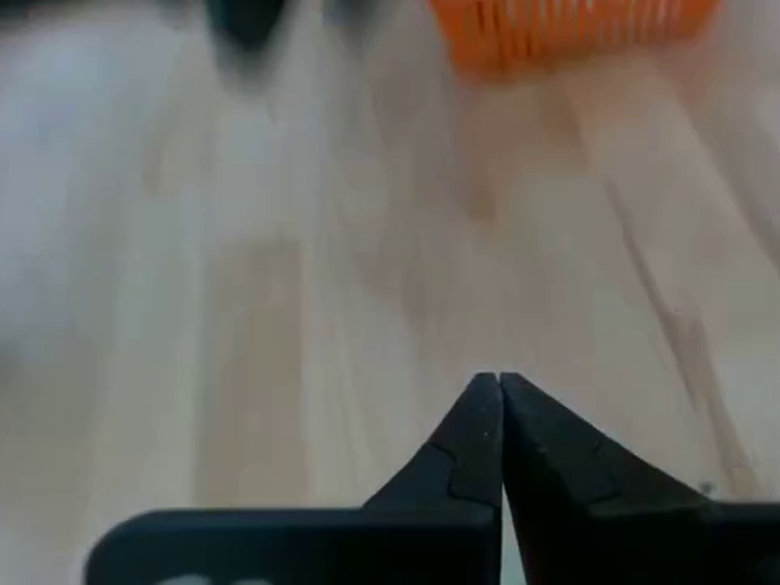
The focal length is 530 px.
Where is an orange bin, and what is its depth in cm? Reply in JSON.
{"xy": [511, 34], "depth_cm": 24.9}
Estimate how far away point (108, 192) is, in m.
0.290
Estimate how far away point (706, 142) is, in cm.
22.6
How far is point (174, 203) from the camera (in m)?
0.275
